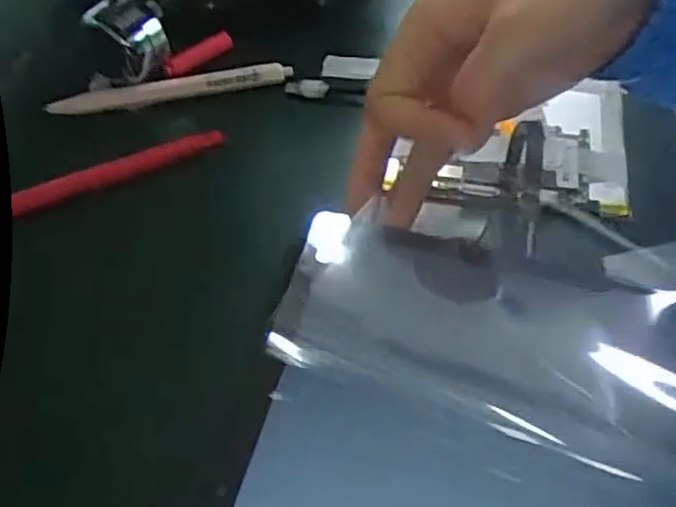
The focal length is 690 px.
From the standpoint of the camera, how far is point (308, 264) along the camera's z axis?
260 mm

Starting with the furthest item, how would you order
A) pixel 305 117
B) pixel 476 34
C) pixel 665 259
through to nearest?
pixel 305 117 → pixel 665 259 → pixel 476 34

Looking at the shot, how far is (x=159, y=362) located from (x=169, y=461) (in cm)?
6.0

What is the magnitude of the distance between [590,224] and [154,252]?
0.26 meters

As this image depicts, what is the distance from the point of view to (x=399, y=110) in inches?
10.09

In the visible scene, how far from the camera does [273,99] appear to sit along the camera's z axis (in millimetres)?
399

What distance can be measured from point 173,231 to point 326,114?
0.12m

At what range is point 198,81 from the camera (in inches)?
15.48

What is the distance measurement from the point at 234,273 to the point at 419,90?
22.6cm

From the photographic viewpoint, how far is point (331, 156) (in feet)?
1.36

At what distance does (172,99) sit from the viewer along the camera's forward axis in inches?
15.66

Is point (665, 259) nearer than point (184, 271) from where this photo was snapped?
Yes

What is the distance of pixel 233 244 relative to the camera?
0.44m

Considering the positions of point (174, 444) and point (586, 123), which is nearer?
point (586, 123)

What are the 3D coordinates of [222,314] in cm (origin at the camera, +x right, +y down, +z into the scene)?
(-7.4, 4.0, 44.6)

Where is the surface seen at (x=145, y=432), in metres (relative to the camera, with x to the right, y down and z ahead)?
(-0.117, 0.109, 0.419)

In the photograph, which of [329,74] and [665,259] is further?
[329,74]

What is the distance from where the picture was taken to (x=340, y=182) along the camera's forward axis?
1.391ft

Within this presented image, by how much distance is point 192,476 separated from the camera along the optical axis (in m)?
0.42

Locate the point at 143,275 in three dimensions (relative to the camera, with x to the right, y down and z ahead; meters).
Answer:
(-0.122, 0.014, 0.435)

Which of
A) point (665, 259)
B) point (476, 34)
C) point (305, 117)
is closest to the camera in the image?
point (476, 34)

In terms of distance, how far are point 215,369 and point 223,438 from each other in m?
0.04

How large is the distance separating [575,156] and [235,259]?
215 mm
